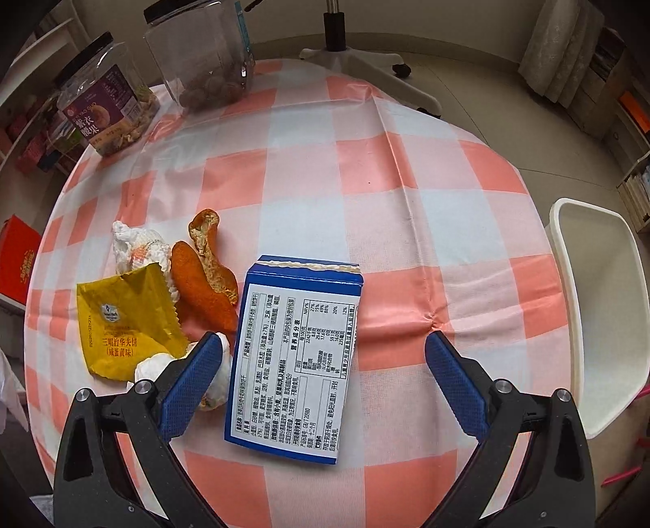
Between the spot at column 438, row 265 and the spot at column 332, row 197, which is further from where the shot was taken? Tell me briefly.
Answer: Farther: the spot at column 332, row 197
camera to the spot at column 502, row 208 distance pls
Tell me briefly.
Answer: It's roughly 15.3 centimeters from the lens.
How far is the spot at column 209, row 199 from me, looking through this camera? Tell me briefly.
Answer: 17.4 centimeters or so.
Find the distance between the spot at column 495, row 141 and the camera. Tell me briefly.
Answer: Its depth is about 53.7 centimeters.
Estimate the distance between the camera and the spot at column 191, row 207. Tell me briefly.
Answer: 17.3 centimeters.
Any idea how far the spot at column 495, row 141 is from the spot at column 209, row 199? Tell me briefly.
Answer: That's roughly 75.5 centimeters.
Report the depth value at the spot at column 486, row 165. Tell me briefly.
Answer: About 16.9 centimeters.
